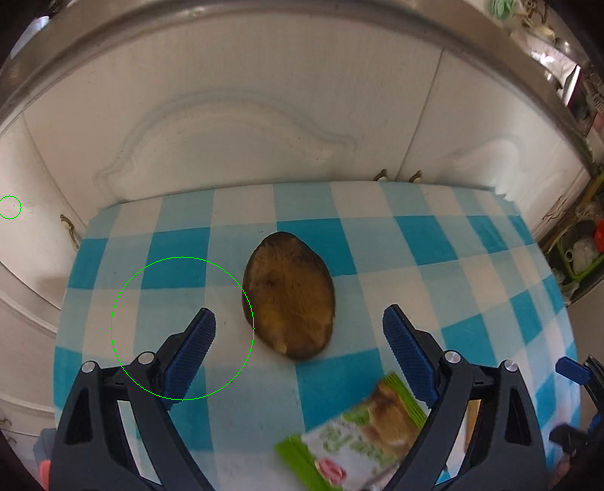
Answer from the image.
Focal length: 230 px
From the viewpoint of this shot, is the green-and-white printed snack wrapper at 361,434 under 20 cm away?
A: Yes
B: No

A

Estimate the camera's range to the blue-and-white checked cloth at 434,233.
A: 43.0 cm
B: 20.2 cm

B

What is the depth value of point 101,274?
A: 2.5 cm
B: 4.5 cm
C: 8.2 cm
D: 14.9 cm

D

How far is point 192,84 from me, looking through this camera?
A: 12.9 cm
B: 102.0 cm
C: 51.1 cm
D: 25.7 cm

A

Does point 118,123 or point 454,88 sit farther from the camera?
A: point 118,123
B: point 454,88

B

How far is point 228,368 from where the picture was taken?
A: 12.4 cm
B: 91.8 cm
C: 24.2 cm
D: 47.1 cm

A

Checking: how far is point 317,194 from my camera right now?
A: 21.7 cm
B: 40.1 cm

A

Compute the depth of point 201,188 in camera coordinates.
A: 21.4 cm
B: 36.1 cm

A

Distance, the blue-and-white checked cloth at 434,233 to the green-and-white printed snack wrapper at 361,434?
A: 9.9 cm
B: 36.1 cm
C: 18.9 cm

C

